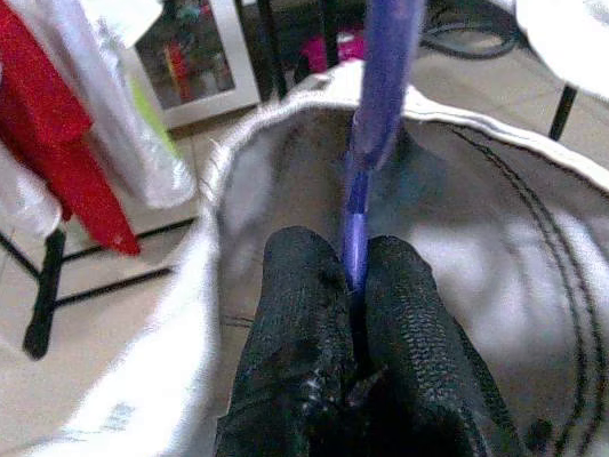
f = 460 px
[INFO] closer: pixel <538, 45> or pixel <330, 274>: Pixel <330, 274>.
[INFO] depth at pixel <526, 31>: 206 millimetres.
[INFO] estimated depth of pixel <343, 283>: 74 millimetres.
[INFO] pixel <64, 201> ↔ pixel <570, 303> distance: 961 millimetres.
[INFO] nearer to lens (pixel <64, 201> / pixel <570, 303>): Pixel <570, 303>.
